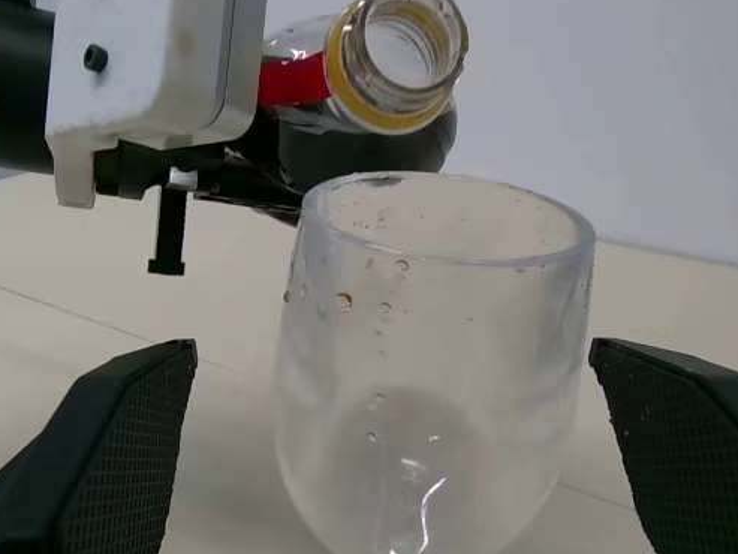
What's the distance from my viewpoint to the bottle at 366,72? 139 mm
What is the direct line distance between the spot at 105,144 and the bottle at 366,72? 63 mm
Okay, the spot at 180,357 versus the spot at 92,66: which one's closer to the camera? The spot at 180,357
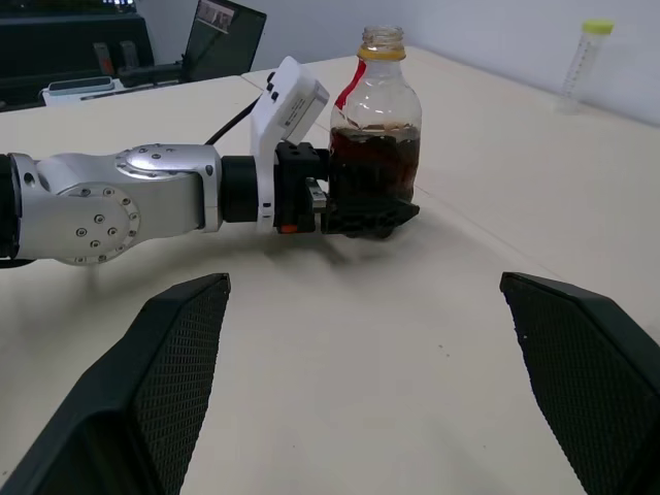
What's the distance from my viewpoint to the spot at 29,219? 214 mm
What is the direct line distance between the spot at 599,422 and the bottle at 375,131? 233 mm
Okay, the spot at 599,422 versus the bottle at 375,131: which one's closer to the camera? The spot at 599,422
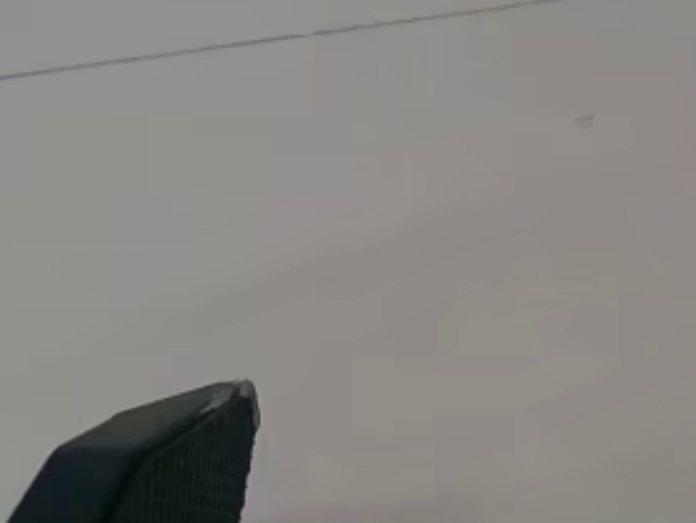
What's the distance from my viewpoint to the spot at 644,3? 228 mm
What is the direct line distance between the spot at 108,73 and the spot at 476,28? 91 mm
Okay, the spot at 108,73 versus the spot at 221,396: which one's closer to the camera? The spot at 221,396
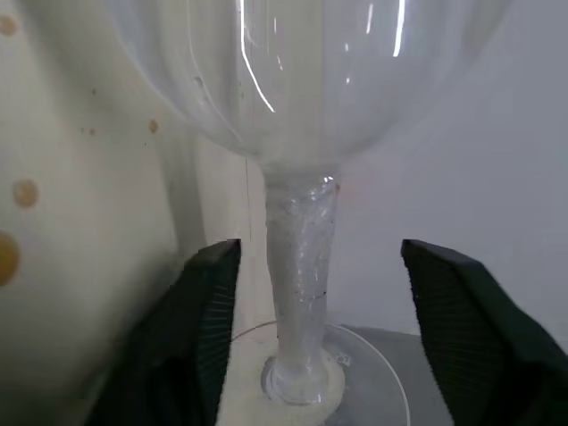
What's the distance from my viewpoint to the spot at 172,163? 102 mm
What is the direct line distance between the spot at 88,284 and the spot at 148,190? 28 mm
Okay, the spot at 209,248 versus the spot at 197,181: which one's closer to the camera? The spot at 209,248
